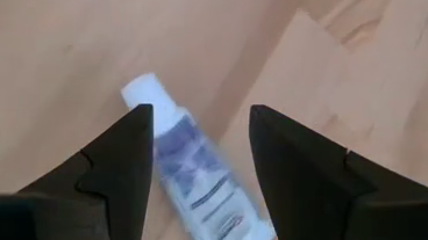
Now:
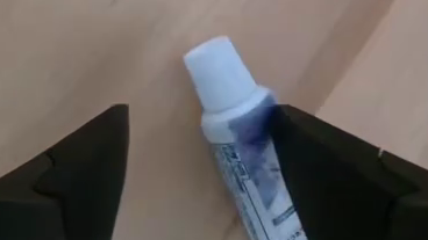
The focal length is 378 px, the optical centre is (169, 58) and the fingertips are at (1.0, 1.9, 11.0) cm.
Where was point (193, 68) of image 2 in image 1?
[128, 98]
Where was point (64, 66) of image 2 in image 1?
[35, 98]
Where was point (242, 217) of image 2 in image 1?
[173, 205]
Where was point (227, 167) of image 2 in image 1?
[157, 168]
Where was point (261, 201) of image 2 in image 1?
[180, 192]
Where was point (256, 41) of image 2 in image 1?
[180, 68]
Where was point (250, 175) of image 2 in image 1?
[171, 175]
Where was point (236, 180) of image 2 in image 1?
[162, 178]
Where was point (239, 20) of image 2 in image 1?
[166, 53]
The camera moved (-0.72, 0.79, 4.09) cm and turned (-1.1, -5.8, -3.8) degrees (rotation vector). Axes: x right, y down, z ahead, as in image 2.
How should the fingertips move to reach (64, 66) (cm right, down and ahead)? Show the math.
In image 1: (35, 98)
Lens distortion: small
Corrected for the turn = (35, 98) rotated by (1.1, 5.8, 3.8) degrees = (75, 82)
Parallax in y = 82 − 66 = 16 px
Pixels from centre = 82 − 58 = 24 px
Depth = (focal length × move down − pixels from centre × move ahead) ÷ parallax = (378 × 0.79 − 24 × 4.09) ÷ 16 = (298.62 − 98.16) ÷ 16 = 200.46 ÷ 16 = 12.5 cm
Right of the camera = (x − centre x) × depth ÷ focal length = (64 − 169) × 12.5 ÷ 378 = -3.5 cm
Down from the camera = (y − centre y) × depth ÷ focal length = (66 − 58) × 12.5 ÷ 378 = 0.3 cm
Offset = (right, down, depth) − fingertips = (-3.5, 0.3, 12.5) − (1.0, 1.9, 11.0) = (-4.5, -1.6, 1.5) cm
If I closed now, would that point be between the fingertips? no
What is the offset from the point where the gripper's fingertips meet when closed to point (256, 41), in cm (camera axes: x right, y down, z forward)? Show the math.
In image 1: (180, 68)
Lens distortion: small
Corrected for the turn = (180, 68) rotated by (1.1, 5.8, 3.8) degrees = (218, 63)
Parallax in x = 218 − 256 = -38 px
Pixels from centre = 218 − 169 = 49 px
Depth = (focal length × move right − pixels from centre × move ahead) ÷ parallax = (378 × (-0.72) − 49 × 4.09) ÷ (-38) = (-272.16 − 200.41) ÷ (-38) = -472.57 ÷ (-38) = 12.4 cm
Right of the camera = (x − centre x) × depth ÷ focal length = (256 − 169) × 12.4 ÷ 378 = 2.9 cm
Down from the camera = (y − centre y) × depth ÷ focal length = (41 − 58) × 12.4 ÷ 378 = -0.6 cm
Offset = (right, down, depth) − fingertips = (2.9, -0.6, 12.4) − (1.0, 1.9, 11.0) = (1.9, -2.5, 1.4) cm
If I closed now, would that point be between the fingertips? no
